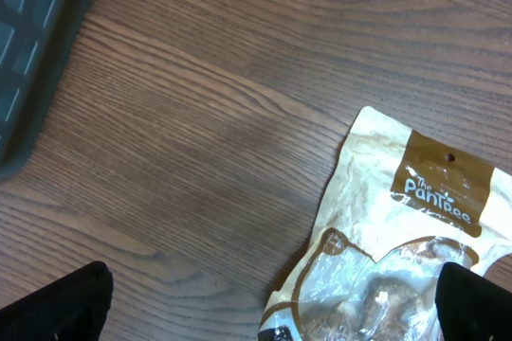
Input: How far off is the packet at <424, 208> from whoever took this picture?
[A] 10.2 centimeters [B] 2.2 centimeters [C] 21.8 centimeters [D] 4.7 centimeters
Output: [C]
Input: Sideways move to line up with the packet at <424, 208>, please.
[A] 11.0 centimeters left [B] 11.0 centimeters right
Output: [B]
